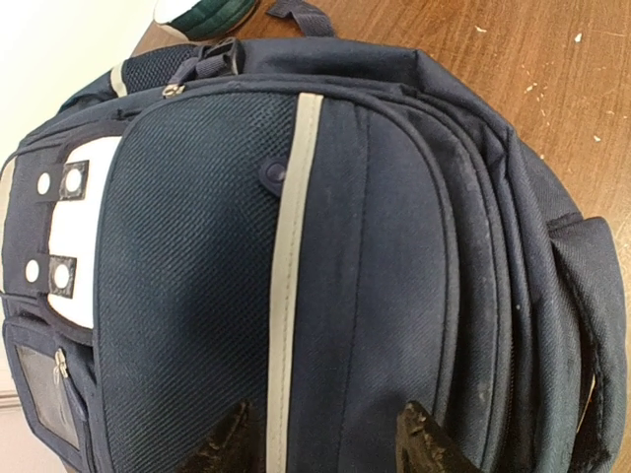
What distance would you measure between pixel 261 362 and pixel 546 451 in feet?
0.361

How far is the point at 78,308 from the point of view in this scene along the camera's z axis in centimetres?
15.8

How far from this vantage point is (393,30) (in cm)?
20.0

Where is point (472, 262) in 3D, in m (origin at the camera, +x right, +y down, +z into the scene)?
(0.050, 0.005, 0.103)

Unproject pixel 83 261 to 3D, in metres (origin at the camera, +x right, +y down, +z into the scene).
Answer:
(-0.143, 0.009, 0.162)

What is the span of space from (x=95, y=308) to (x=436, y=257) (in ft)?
0.545

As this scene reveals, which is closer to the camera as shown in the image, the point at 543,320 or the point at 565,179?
the point at 543,320

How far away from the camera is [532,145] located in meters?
0.155

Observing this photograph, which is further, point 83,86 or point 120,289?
point 83,86

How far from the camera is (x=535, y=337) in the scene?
0.300ft

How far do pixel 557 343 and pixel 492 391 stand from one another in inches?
1.05

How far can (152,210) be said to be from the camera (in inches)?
5.52

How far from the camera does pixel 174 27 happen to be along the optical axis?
0.231 metres

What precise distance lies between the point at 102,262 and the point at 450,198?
168 millimetres

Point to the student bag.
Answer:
(375,246)

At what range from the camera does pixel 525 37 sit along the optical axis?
0.524ft

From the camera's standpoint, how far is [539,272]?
93 millimetres

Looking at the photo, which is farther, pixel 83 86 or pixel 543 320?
pixel 83 86
